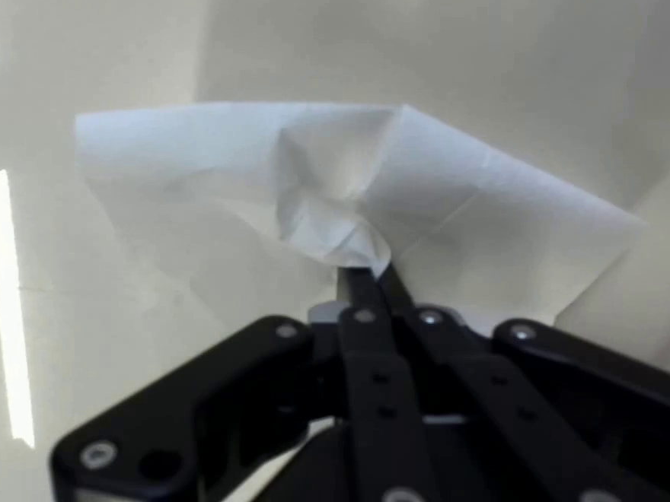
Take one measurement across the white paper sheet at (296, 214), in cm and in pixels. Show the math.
Physical size ≈ 16.5 cm
Edges: (107, 212), (639, 220)
Size in pixels = √((639 − 107)² + (220 − 212)²) = 532 px
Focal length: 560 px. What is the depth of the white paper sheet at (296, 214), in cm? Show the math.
Distance from the camera = focal length × physical size ÷ size in pixels = 560 × 16.5 ÷ 532 = 17.4 cm
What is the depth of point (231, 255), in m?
0.181
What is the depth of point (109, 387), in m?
0.213
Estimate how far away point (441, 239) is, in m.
0.168
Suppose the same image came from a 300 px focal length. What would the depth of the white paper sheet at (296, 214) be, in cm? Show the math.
Distance from the camera = focal length × physical size ÷ size in pixels = 300 × 16.5 ÷ 532 = 9.3 cm
